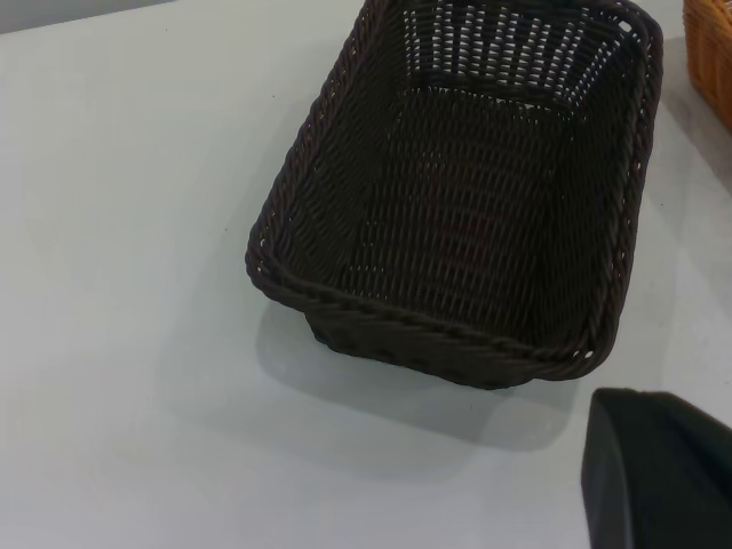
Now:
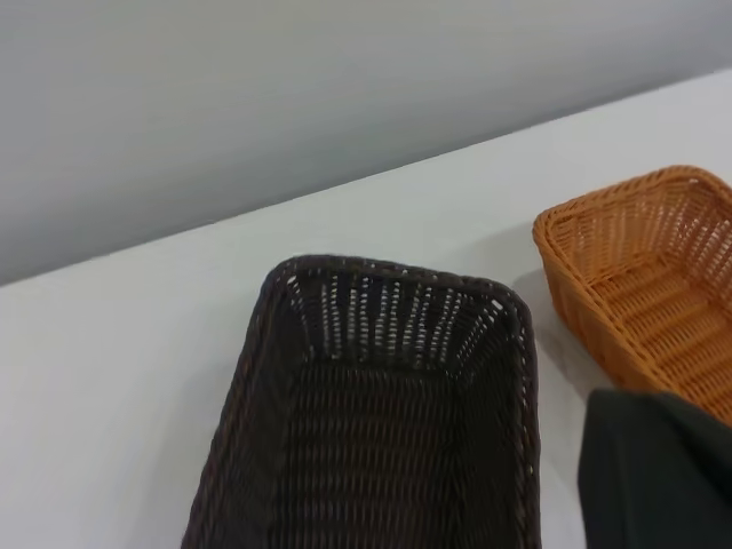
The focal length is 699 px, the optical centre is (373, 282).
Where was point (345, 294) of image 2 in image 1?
[462, 11]
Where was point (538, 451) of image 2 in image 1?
[648, 150]
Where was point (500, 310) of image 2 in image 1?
[628, 33]
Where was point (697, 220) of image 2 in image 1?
out of view
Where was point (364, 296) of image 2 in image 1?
[481, 14]
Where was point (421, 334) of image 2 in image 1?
[537, 66]
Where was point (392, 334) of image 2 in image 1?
[506, 64]
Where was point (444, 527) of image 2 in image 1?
[533, 244]
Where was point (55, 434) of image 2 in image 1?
[168, 127]
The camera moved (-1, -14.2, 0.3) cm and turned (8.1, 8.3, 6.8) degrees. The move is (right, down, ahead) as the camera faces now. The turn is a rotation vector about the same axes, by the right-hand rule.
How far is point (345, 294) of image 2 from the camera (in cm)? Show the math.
Same point in image 1: (462, 11)
Lens distortion: small
Corrected for the turn = (462, 11) rotated by (-8.1, -8.3, -6.8) degrees = (333, 118)
Parallax in y = 118 - 294 = -176 px
Pixels from centre = 118 - 282 = -164 px
Depth = (focal length × move down - pixels from centre × move ahead) / parallax = (699 × (-14.2) - (-164) × 0.3) / (-176) = (-9925.8 - (-49.2)) / (-176) = -9876.6 / (-176) = 56.1 cm
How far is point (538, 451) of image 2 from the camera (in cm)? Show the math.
Same point in image 1: (648, 150)
Lens distortion: small
Corrected for the turn = (648, 150) rotated by (-8.1, -8.3, -6.8) degrees = (522, 230)
Parallax in y = 230 - 451 = -221 px
Pixels from centre = 230 - 282 = -52 px
Depth = (focal length × move down - pixels from centre × move ahead) / parallax = (699 × (-14.2) - (-52) × 0.3) / (-221) = (-9925.8 - (-15.6)) / (-221) = -9910.2 / (-221) = 44.8 cm
